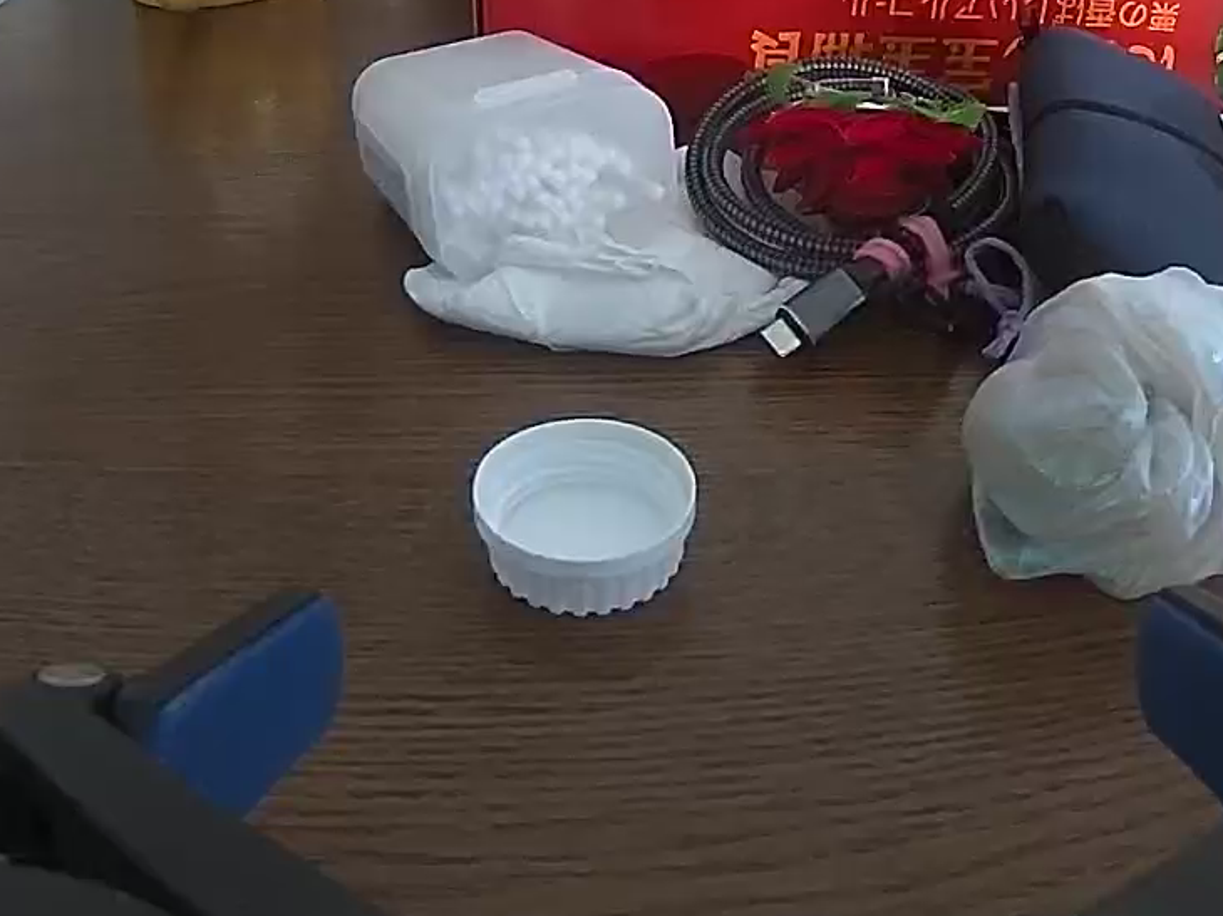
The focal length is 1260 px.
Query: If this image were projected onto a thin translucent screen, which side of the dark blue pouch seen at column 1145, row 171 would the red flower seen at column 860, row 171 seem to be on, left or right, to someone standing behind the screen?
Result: Right.
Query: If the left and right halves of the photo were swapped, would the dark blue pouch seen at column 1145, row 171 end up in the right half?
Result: No.
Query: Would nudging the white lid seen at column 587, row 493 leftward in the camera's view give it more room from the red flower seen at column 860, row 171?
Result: Yes.
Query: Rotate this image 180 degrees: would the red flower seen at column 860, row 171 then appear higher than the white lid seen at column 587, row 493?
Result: No.
